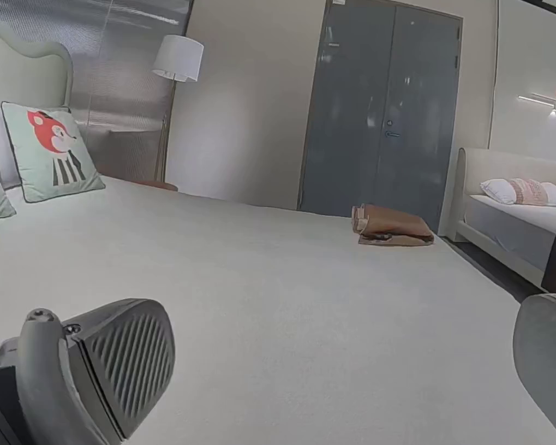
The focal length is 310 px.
estimated depth of the spot at pixel (472, 227):
2.4 metres.
estimated depth of the spot at pixel (500, 47):
2.3 metres.
estimated depth of the spot at pixel (534, 65):
2.2 metres.
